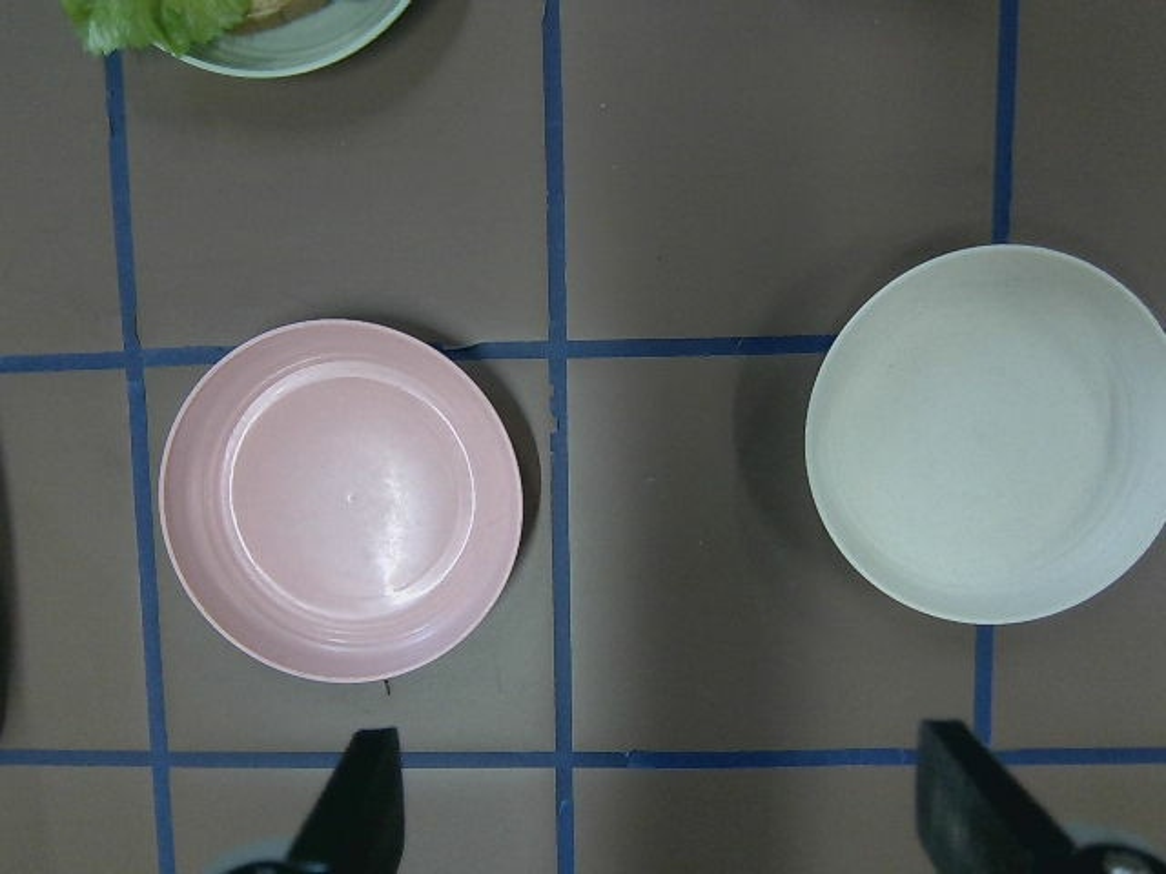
Input: Find the depth of the pale pink plate. [cm]
Output: about 48.6cm
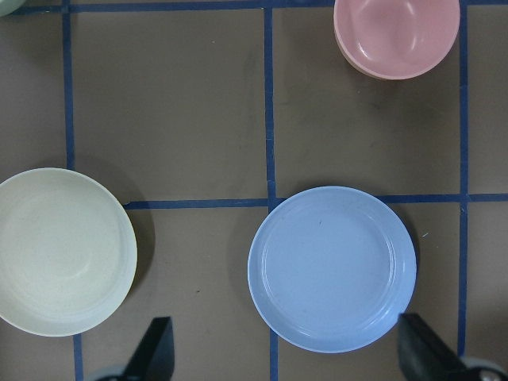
Input: Find the depth of the pale pink plate located at (390, 39). [cm]
Output: about 44.0cm
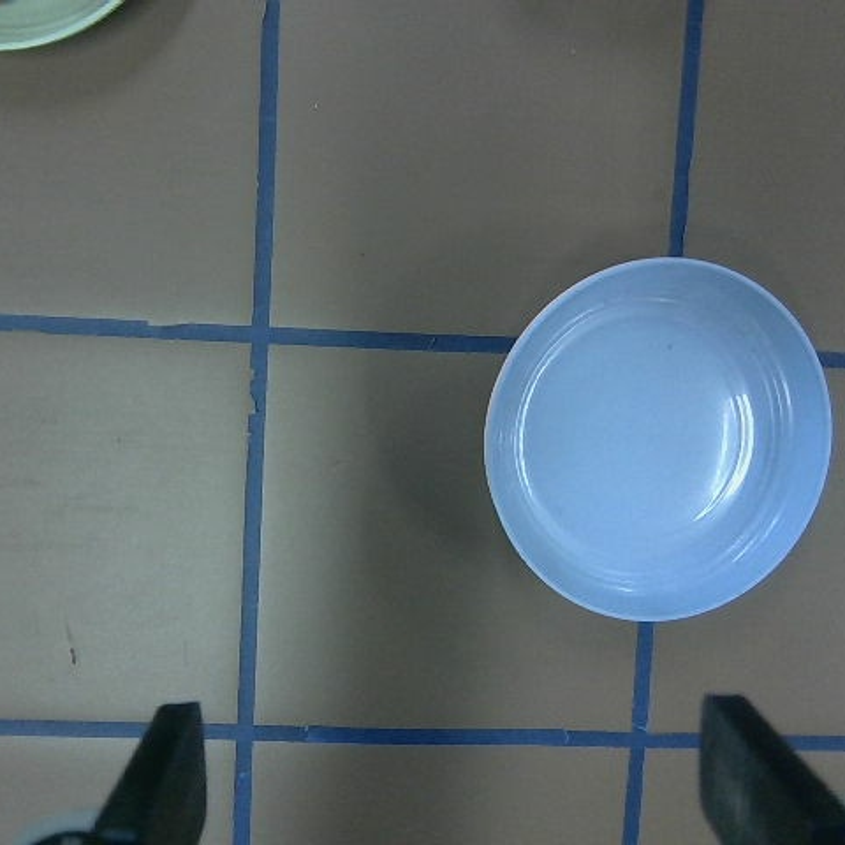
Input: Find the depth of the light blue plate located at (657, 435). [cm]
Output: about 48.6cm
